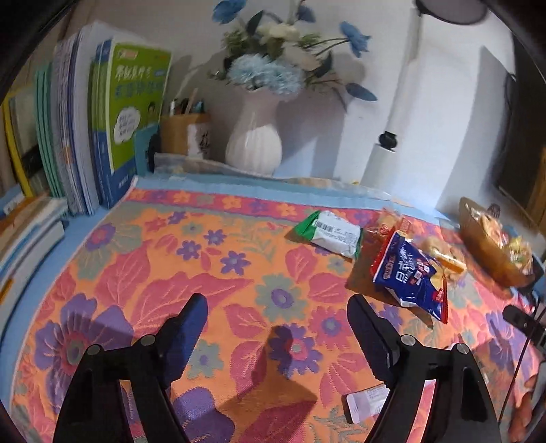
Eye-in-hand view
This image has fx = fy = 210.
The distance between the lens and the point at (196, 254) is 202 mm.
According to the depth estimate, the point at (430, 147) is 356 mm from the camera.
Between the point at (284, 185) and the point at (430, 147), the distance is 376 mm.
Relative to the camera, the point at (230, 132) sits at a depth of 350 mm.
